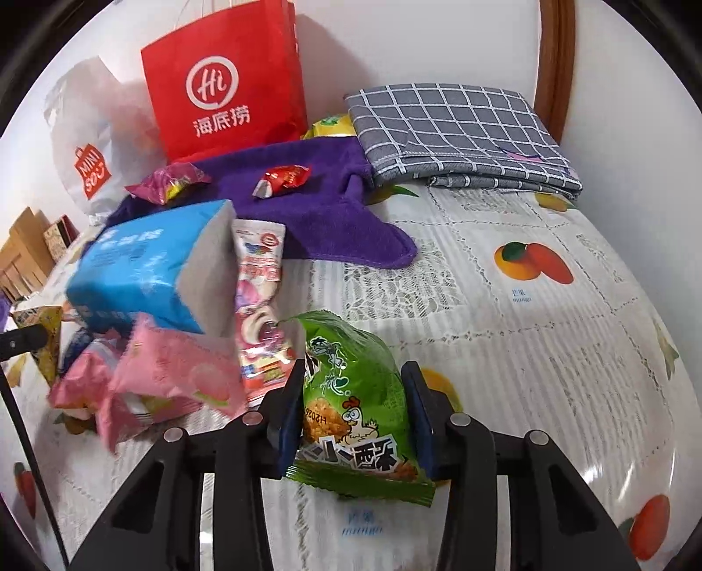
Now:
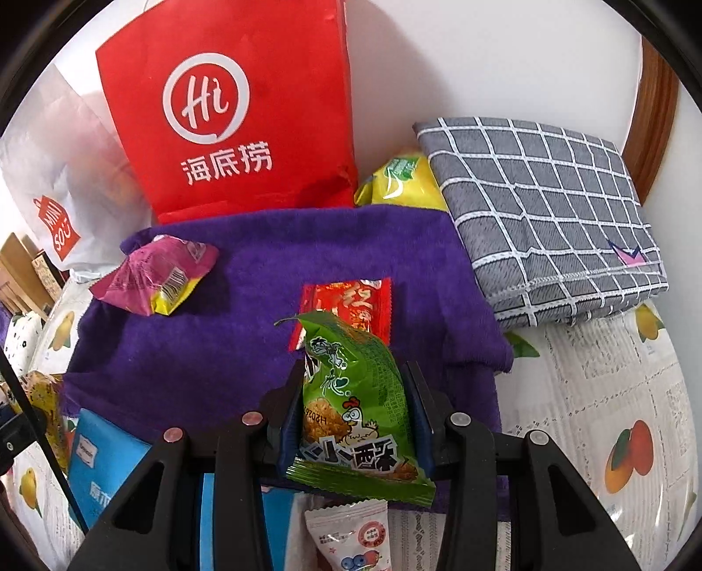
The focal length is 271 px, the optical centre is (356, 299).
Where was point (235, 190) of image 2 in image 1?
[226, 137]
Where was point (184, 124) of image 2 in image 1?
[198, 98]
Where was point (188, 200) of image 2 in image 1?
[195, 146]
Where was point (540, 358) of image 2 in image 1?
[420, 198]
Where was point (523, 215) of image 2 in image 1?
[410, 130]
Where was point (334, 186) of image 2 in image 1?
[287, 129]
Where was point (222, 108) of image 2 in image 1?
[222, 87]
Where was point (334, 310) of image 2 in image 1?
[276, 174]
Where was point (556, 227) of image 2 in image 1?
[441, 136]
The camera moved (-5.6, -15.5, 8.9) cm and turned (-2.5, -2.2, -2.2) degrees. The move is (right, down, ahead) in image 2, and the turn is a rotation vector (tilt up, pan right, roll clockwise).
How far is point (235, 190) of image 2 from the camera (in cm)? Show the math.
Same point in image 1: (226, 137)
Lens distortion: too large to triangulate
Estimated depth ≈ 21.6 cm
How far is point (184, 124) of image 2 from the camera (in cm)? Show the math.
Same point in image 1: (198, 98)
Lens distortion: too large to triangulate
Estimated depth ≈ 15.7 cm
